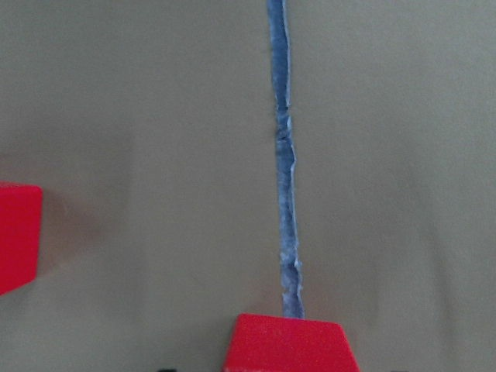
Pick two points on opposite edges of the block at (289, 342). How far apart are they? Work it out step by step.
Physical size ≈ 5.0 cm
Edge pixels: (231, 342), (347, 342)
Size in pixels = 347 − 231 = 116 px
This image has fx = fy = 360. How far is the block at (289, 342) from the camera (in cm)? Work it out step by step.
Distance = focal length × physical size ÷ size in pixels = 360 × 5.0 ÷ 116 = 15.5 cm
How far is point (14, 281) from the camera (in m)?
0.167
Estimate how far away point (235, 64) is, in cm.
17.1
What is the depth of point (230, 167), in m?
0.173
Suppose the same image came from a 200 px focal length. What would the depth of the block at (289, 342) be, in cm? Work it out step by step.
Distance = focal length × physical size ÷ size in pixels = 200 × 5.0 ÷ 116 = 8.6 cm
